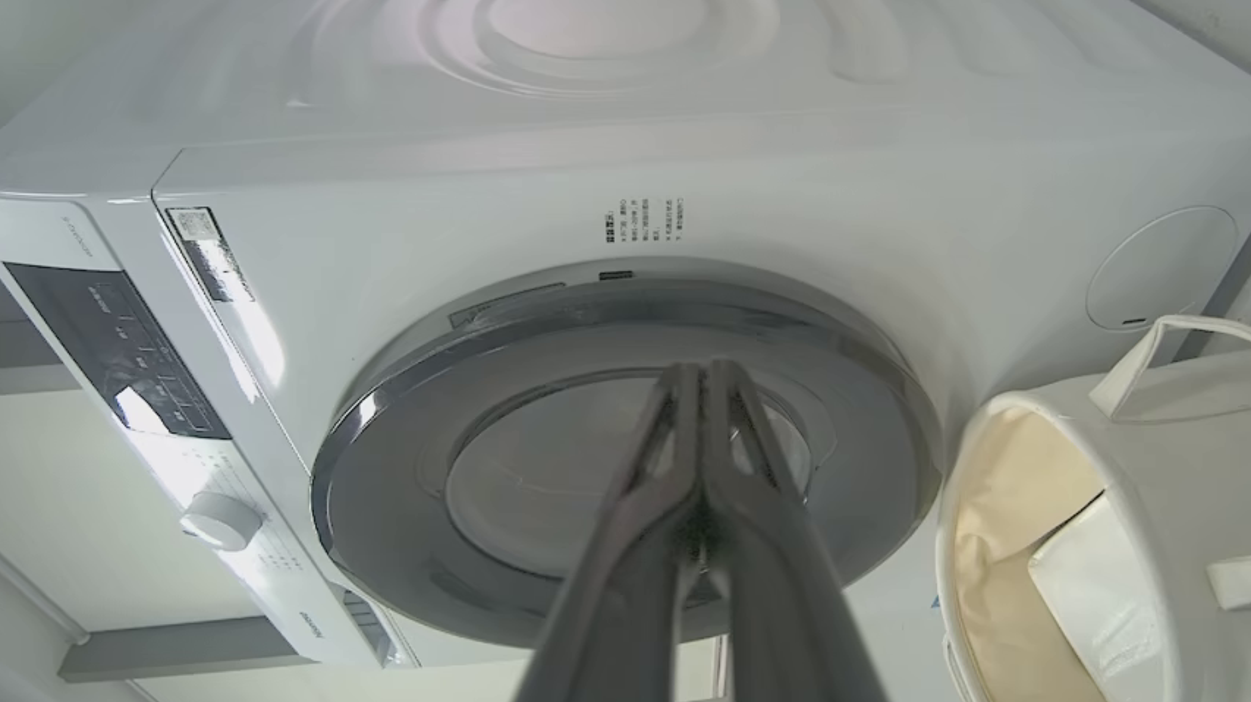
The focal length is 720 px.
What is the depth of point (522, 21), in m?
0.549
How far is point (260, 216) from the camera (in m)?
0.392
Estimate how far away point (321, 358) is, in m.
0.461
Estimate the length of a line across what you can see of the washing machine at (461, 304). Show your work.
Actual size ≈ 83.0 cm
Opposite edges: (31, 319), (1220, 278)
Apparent size = √((1220 − 31)² + (319 − 278)²) = 1190 px
